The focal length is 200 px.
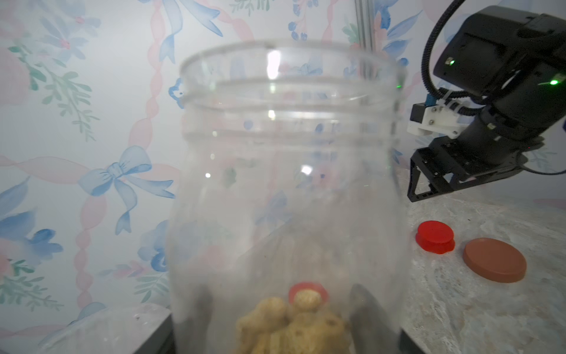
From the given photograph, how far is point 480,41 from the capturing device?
213 mm

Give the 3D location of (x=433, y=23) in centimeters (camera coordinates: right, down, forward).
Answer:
(40.2, -38.3, 51.6)

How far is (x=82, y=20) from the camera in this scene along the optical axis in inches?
14.44

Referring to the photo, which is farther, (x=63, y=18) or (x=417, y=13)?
(x=417, y=13)

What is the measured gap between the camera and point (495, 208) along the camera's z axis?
0.47 m

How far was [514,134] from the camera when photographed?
221mm

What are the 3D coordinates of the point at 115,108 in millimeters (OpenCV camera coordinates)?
(-347, -143, 421)

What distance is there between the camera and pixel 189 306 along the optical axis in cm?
22.6

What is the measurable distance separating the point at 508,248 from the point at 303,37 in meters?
0.66

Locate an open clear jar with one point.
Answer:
(287, 152)

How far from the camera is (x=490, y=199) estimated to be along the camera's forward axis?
0.50 meters

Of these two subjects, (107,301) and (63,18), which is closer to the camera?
(63,18)

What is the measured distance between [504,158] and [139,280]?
76.3 cm

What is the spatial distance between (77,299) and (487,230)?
96.3cm

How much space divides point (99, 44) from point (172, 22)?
14.4cm

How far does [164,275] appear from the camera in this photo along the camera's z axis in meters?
0.56

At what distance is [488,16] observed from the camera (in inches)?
8.06

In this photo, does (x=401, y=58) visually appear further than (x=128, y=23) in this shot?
Yes
